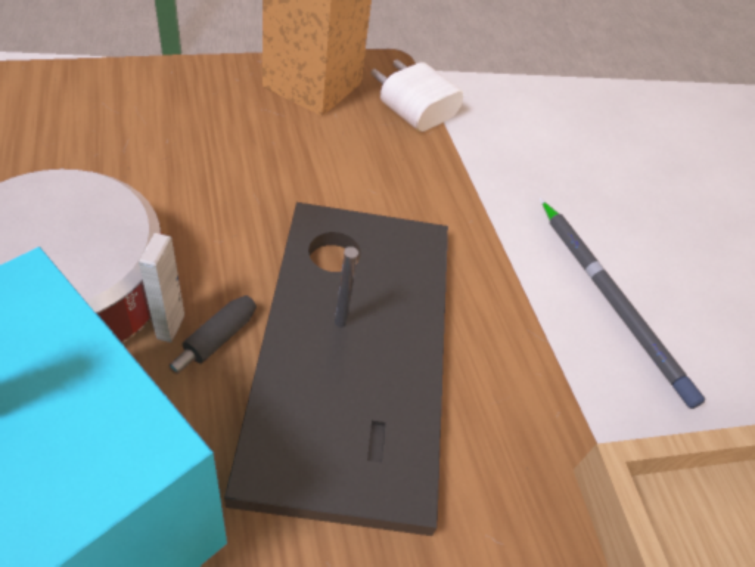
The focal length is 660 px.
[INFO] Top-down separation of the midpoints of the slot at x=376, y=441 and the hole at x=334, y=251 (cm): 9.8 cm
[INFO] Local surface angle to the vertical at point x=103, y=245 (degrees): 90 degrees
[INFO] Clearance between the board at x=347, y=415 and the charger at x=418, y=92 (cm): 7.8 cm
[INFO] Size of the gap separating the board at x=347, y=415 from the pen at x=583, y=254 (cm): 6.0 cm
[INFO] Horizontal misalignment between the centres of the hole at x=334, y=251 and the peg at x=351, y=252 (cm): 4.1 cm
